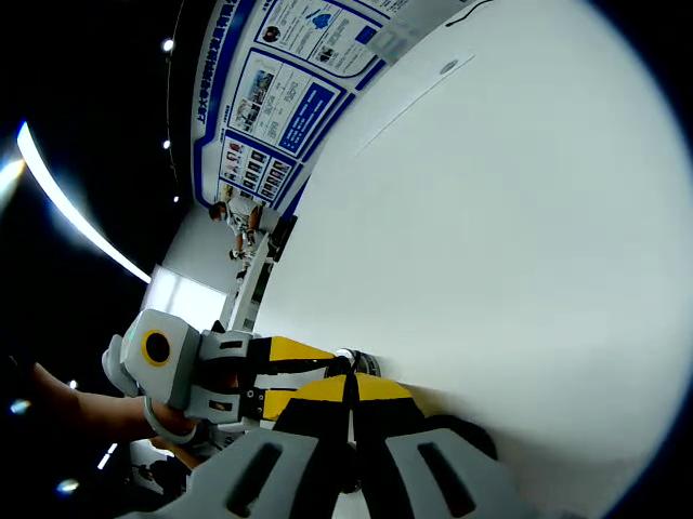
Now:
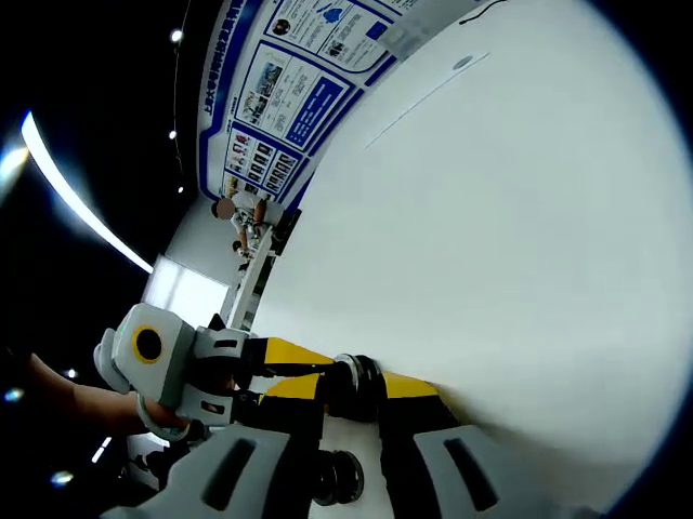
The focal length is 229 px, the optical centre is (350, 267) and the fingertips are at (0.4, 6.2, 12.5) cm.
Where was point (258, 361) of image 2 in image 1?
[263, 359]
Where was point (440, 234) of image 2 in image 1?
[429, 233]
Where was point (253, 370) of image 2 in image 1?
[258, 369]
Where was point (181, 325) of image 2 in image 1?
[187, 329]
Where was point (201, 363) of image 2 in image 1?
[208, 365]
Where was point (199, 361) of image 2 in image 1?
[206, 363]
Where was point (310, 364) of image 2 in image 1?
[312, 360]
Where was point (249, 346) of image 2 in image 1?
[254, 346]
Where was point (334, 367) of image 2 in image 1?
[334, 361]
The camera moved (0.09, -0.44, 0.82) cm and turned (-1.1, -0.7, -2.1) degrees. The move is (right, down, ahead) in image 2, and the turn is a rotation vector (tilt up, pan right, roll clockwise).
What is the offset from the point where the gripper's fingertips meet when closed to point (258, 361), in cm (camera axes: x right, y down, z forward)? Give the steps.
Same point in image 1: (263, 359)
Lens distortion: too large to triangulate
Depth ~ 14.1 cm
Right of the camera ~ -6.4 cm
Down from the camera ~ 6.6 cm
From the fingertips = (right, down, depth) - fingertips = (-6.4, 6.6, 14.1) - (0.4, 6.2, 12.5) = (-6.8, 0.4, 1.6) cm
Between the fingers? no
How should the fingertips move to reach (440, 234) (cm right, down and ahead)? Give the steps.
Same point in image 1: (429, 233)
Lens distortion: small
Corrected for the turn = (429, 233) rotated by (1.1, 0.7, 2.1) degrees = (434, 231)
Disparity in x = 434 - 440 = -6 px, too small to triangulate
Depth ~ 13.7 cm
Right of the camera ~ 5.7 cm
Down from the camera ~ -2.1 cm
From the fingertips = (right, down, depth) - fingertips = (5.7, -2.1, 13.7) - (0.4, 6.2, 12.5) = (5.3, -8.3, 1.2) cm
Between the fingers? no
